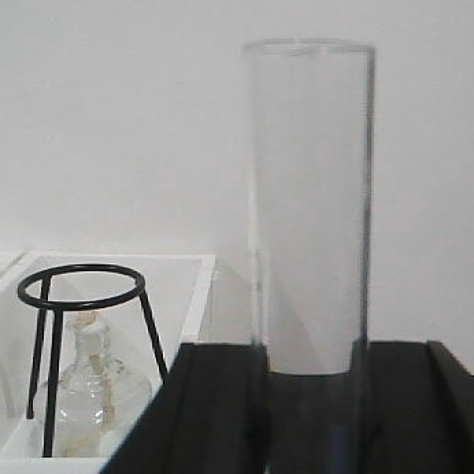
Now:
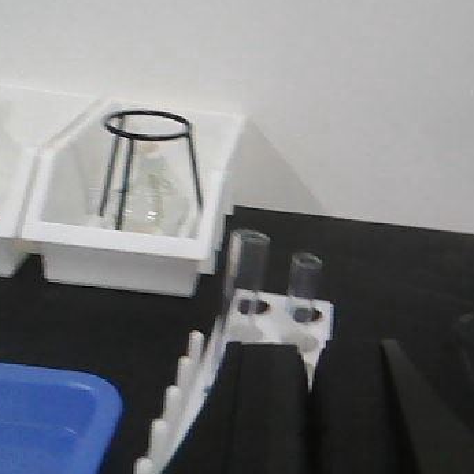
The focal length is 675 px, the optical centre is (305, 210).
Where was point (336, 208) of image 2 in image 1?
hidden
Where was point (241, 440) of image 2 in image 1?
on the gripper
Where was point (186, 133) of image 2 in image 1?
[138, 291]
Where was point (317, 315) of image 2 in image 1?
out of view
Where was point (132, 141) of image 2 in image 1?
[60, 313]
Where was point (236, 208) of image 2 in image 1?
hidden
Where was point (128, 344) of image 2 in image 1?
out of view
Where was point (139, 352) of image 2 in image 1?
out of view
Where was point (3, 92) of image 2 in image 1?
out of view
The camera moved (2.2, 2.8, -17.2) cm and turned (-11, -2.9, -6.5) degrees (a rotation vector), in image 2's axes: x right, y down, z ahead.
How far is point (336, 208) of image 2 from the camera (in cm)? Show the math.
Match in image 1: hidden, so can't triangulate
Depth by eye ≈ 80.9 cm
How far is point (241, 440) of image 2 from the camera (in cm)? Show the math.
Match in image 1: it moves with the camera, so can't triangulate
Depth by eye ≈ 8.6 cm
